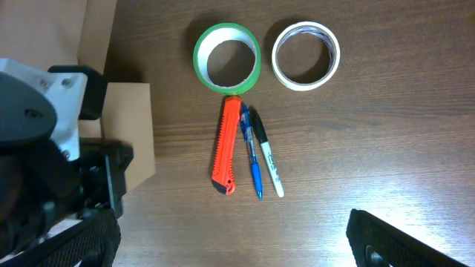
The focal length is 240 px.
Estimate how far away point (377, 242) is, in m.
0.08
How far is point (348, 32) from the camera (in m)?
0.34
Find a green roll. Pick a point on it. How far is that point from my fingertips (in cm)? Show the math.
Where the fingertips would meet: at (234, 221), depth ≈ 9.5 cm
Green roll: at (225, 32), depth ≈ 33.2 cm
Forward = object depth - fingertip depth = 33.2 - 9.5 = 23.7 cm
Right of the fingertips ≈ -1.4 cm
Down from the fingertips ≈ -17.4 cm
Distance = √(forward² + right² + down²) = √(23.7² + (-1.4)² + (-17.4)²) = 29.4 cm
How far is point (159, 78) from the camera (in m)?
0.38
